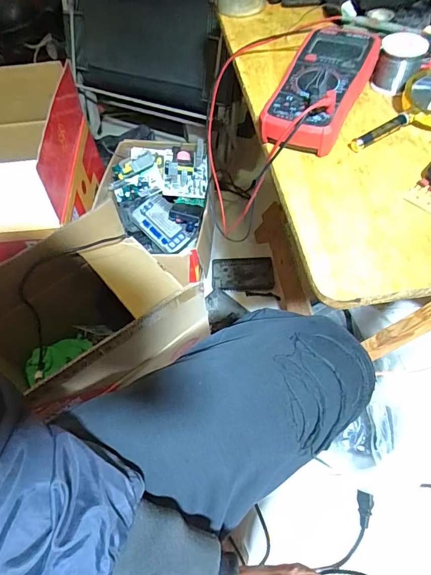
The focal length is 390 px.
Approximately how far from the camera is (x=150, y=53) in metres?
1.019

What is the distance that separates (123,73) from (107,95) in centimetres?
11.1

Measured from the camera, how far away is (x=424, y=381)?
79.9cm

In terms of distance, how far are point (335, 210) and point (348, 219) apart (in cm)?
1.7

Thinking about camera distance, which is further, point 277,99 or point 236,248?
point 236,248

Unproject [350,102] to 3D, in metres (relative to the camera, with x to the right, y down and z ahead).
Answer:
(0.153, -0.210, 0.442)

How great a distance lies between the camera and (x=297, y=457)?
1.214 ft

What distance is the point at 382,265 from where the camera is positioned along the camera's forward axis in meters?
0.352

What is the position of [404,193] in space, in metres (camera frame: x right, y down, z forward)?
(0.193, -0.096, 0.397)

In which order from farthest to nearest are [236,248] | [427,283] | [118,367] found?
[236,248] > [118,367] > [427,283]

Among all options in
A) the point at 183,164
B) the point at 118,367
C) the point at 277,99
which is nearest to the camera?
the point at 277,99

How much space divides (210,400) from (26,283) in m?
0.434

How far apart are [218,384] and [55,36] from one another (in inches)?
46.40

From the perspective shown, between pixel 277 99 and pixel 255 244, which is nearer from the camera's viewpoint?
pixel 277 99

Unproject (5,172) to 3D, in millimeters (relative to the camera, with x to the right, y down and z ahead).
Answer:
(-414, -227, 768)

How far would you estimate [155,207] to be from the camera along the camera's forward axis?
0.925 m

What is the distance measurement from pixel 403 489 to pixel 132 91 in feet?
3.674

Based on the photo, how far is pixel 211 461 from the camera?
342 millimetres

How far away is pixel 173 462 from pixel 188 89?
94.9 centimetres

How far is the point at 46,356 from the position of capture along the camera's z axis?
745mm

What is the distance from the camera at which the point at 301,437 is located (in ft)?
1.177

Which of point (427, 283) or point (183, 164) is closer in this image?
point (427, 283)

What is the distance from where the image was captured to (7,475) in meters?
0.276
